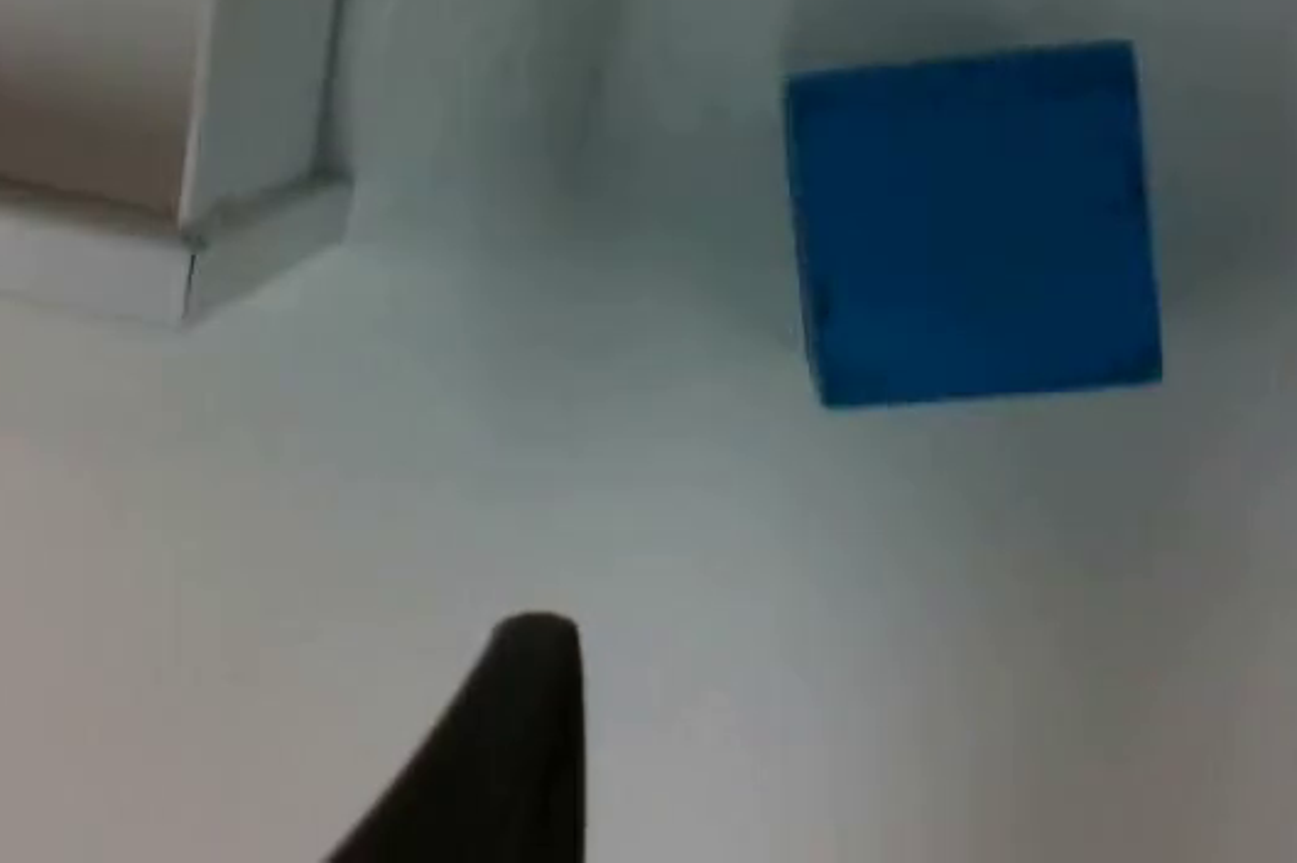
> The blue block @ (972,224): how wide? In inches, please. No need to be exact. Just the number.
2
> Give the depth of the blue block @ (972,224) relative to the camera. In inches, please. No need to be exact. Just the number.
8
